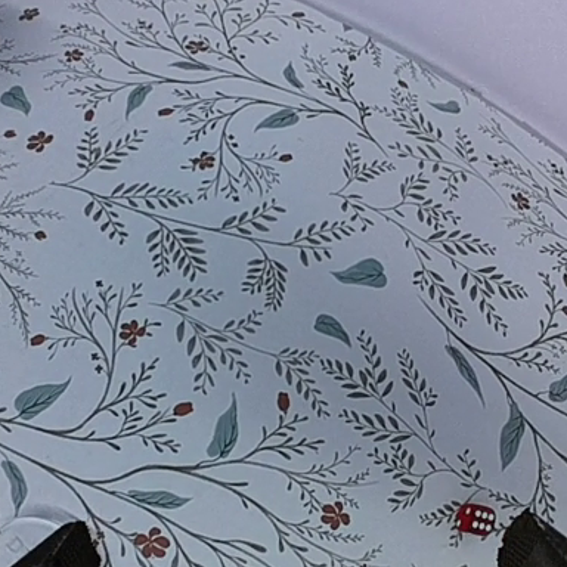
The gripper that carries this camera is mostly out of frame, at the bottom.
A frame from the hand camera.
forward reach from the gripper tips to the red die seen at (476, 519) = 9.8 cm
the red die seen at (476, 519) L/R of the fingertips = Right
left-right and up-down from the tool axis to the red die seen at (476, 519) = 9.4 cm to the right, 11.6 cm down
